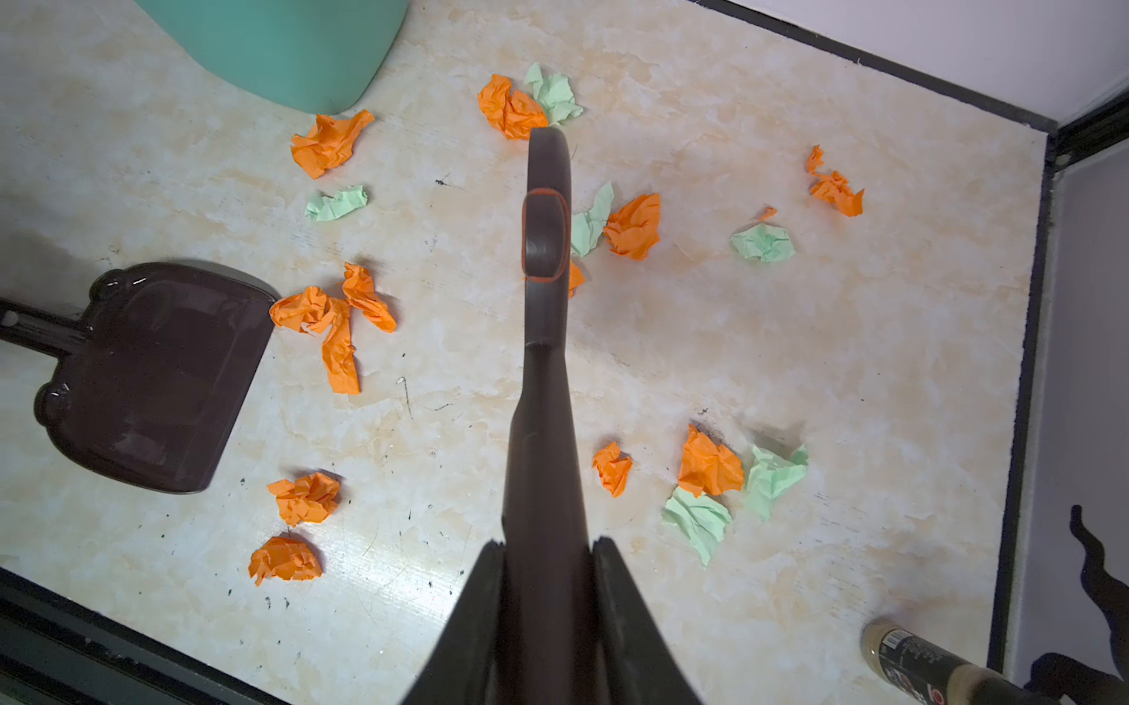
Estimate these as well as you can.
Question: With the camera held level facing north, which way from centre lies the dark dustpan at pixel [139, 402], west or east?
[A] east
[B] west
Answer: [B]

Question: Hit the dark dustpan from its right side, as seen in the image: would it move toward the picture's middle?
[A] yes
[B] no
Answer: [B]

